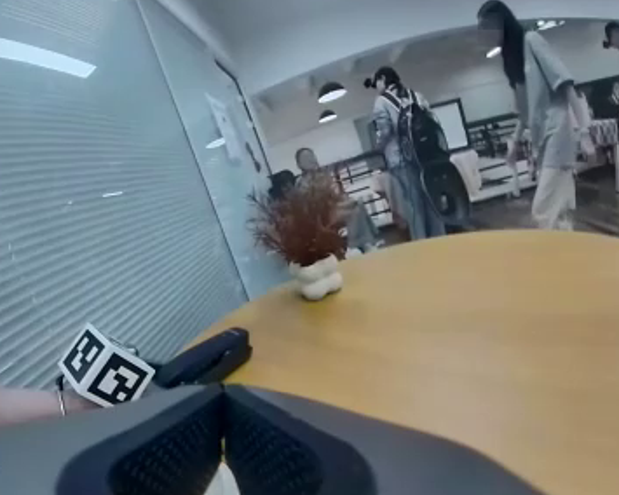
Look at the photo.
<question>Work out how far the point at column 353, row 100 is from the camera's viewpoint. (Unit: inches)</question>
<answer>169.9in, roughly.</answer>
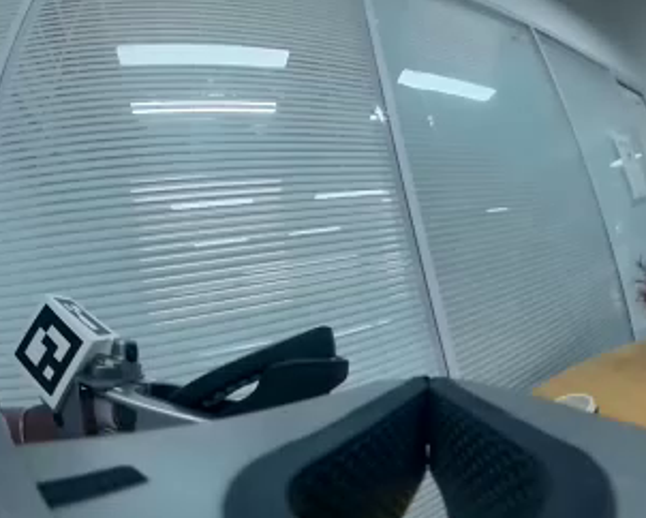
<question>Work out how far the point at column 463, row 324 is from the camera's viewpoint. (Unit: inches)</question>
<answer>33.4in, roughly.</answer>
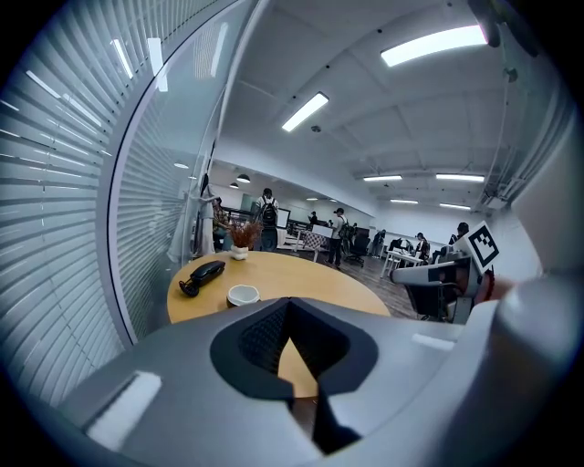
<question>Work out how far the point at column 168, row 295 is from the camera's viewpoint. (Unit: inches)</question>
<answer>12.9in, roughly.</answer>
